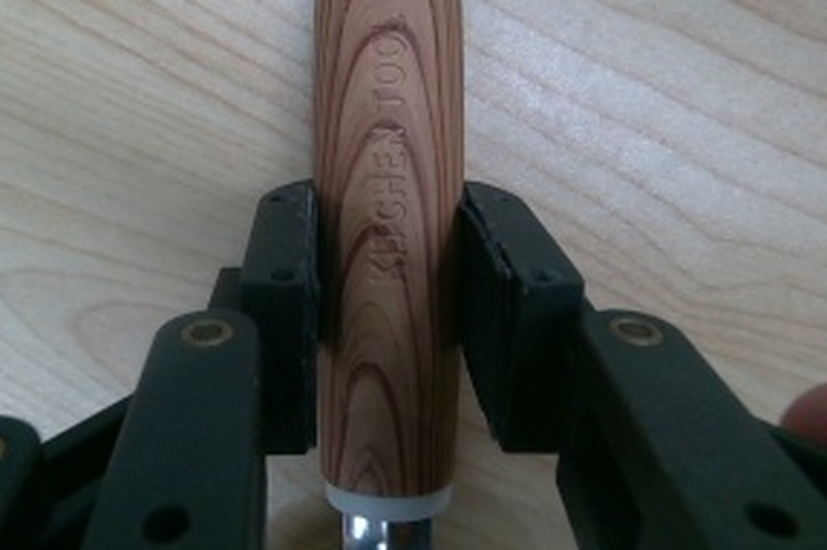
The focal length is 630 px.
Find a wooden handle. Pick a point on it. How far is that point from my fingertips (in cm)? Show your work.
Where the fingertips would meet: at (399, 252), depth ≈ 11.2 cm
Wooden handle: at (387, 122), depth ≈ 8.4 cm
Ahead = object depth − fingertip depth = 8.4 − 11.2 = -2.8 cm
Right of the fingertips ≈ -0.4 cm
Down from the fingertips ≈ -1.9 cm
Straight-line distance = √(ahead² + right² + down²) = √((-2.8)² + (-0.4)² + (-1.9)²) = 3.4 cm
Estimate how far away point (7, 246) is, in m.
0.11
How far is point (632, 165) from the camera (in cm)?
11.1
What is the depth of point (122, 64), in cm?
10.8
